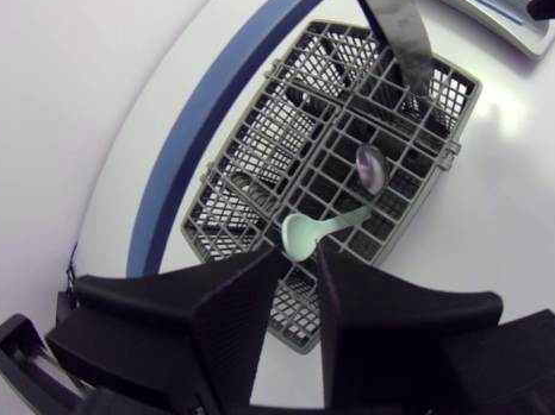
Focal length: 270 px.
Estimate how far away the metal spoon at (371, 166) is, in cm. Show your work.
Actual size ≈ 2.6 cm
Endpoints: (366, 144), (377, 193)
Size in pixels = √((377 − 366)² + (193 − 144)²) = 50 px
Depth = focal length × actual size ÷ size in pixels = 270 × 2.6 ÷ 50 = 14.0 cm
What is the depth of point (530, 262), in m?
0.20
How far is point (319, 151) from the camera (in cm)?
17.3
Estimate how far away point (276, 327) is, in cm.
16.7
